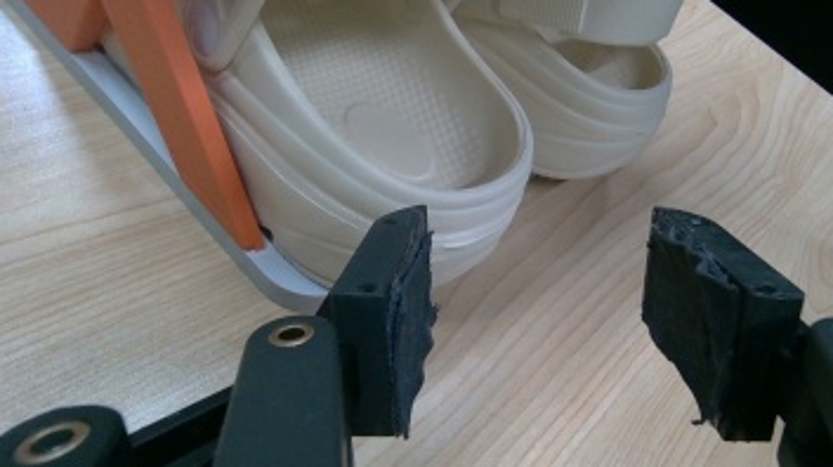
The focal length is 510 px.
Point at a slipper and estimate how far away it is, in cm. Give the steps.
Location: (371, 116)
Edge pixels: (233, 148), (475, 54)
Apparent span = √((475 − 233)² + (148 − 54)²) = 260 px
True span ≈ 8.7 cm
Depth = focal length × true span / apparent span = 510 × 8.7 / 260 = 17.1 cm
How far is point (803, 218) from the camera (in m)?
0.336
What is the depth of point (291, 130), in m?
0.142
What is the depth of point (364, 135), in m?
0.175
